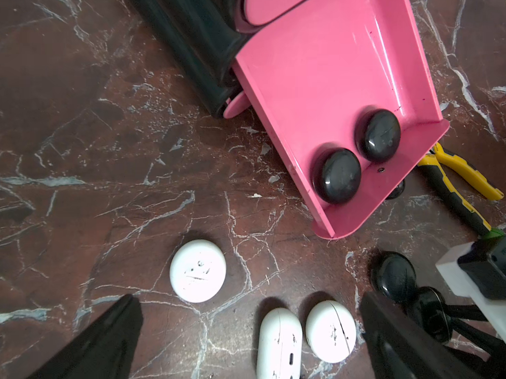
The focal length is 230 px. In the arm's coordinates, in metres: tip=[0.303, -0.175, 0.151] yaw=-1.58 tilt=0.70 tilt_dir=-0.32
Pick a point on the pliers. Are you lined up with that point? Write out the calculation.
Pliers: pixel (438, 157)
Going straight down, the gripper lands at: (218, 258)
Offset right in the image ≈ 0.269 m
Offset up in the image ≈ 0.100 m
Image right, in the arm's axes = (cos(yaw), sin(yaw)) = (cos(-1.58), sin(-1.58)) = (-0.009, -1.000)
Image up, in the arm's axes = (-sin(yaw), cos(yaw)) = (1.000, -0.009)
Move = offset right × image right + offset up × image up = 0.269 × (-0.009, -1.000) + 0.100 × (1.000, -0.009) = (0.098, -0.270) m
Target = tip + move = (0.303, -0.175) + (0.098, -0.270) = (0.401, -0.445) m
Length of the move = √(0.098² + (-0.270)²) = 0.287 m
Lined up (within 0.02 m)? 0.287 ≥ 0.02, so no
